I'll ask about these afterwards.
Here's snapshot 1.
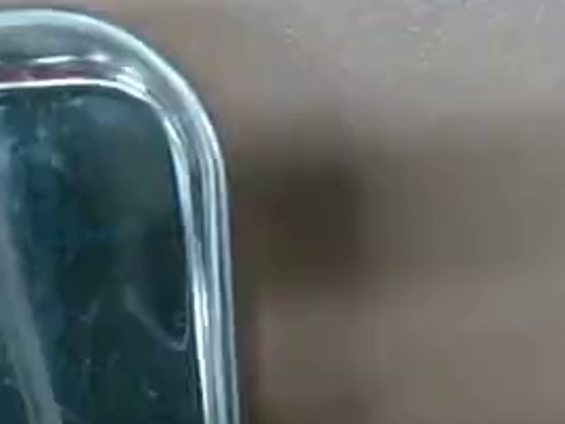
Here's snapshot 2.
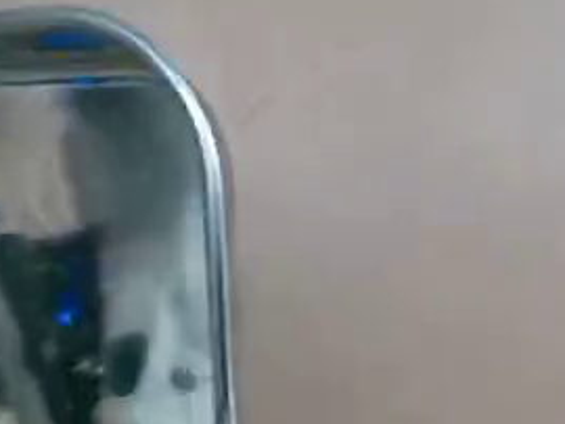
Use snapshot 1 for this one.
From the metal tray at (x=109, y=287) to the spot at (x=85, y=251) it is 0.008 meters.
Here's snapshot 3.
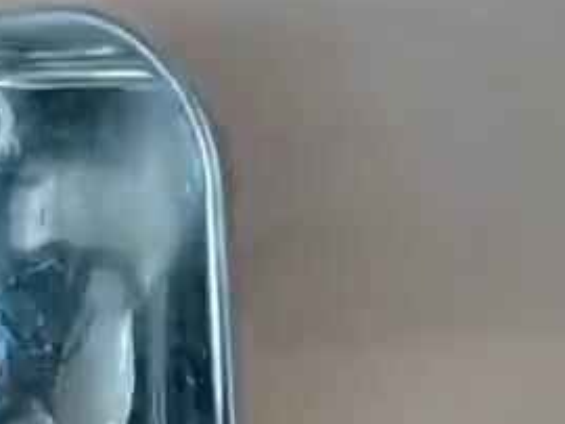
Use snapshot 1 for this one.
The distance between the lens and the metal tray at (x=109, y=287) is 0.150 meters.
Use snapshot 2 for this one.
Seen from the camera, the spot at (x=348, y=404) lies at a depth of 0.592 meters.
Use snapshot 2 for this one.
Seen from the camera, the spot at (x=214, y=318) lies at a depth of 0.134 meters.
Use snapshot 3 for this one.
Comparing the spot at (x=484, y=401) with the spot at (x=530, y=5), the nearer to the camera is the spot at (x=530, y=5).
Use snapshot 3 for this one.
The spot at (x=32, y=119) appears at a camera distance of 0.162 meters.
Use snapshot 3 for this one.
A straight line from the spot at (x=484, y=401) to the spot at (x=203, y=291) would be 0.389 meters long.
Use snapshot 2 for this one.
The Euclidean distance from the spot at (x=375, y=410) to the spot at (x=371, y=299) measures 0.083 meters.
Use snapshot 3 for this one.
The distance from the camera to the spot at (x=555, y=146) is 0.450 meters.
